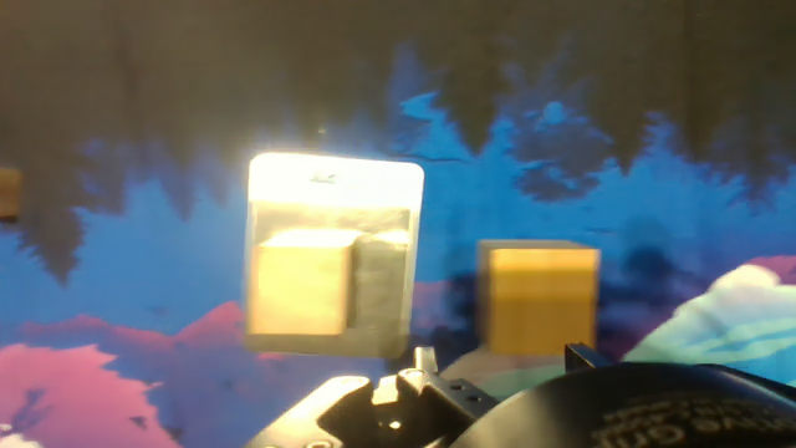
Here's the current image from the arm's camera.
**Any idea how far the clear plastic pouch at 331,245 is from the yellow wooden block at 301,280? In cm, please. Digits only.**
2.5

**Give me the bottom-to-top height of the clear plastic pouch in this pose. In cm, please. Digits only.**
6.8

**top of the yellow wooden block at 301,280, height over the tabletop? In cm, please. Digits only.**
6.8

